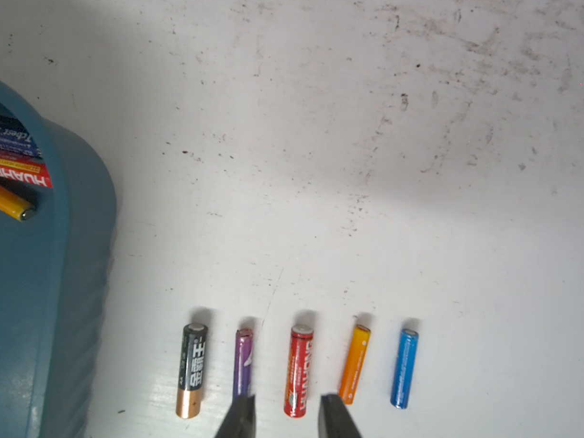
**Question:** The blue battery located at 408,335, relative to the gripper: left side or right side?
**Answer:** Right.

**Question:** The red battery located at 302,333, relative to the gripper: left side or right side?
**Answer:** Right.

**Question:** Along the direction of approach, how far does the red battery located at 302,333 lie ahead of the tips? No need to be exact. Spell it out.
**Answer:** Eight centimetres.

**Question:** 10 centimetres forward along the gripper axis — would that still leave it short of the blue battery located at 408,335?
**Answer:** Nope.

